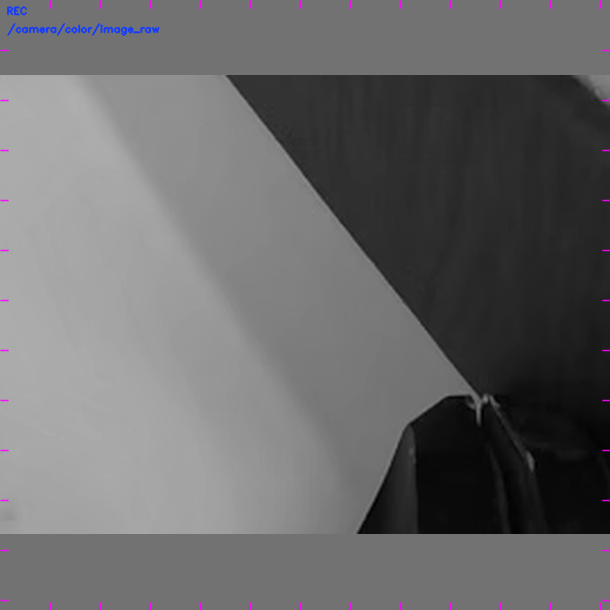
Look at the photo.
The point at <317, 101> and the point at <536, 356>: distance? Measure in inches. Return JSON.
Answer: {"result_in": 1.7}
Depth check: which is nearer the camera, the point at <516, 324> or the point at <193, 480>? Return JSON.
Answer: {"result": "point at <516, 324>"}
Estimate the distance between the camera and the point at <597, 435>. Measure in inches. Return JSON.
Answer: {"result_in": 3.1}
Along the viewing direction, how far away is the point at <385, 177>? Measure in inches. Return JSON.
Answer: {"result_in": 3.8}
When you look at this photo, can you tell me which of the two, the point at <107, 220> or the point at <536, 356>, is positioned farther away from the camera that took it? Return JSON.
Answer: {"result": "point at <107, 220>"}
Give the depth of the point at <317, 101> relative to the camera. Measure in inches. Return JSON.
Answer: {"result_in": 4.2}
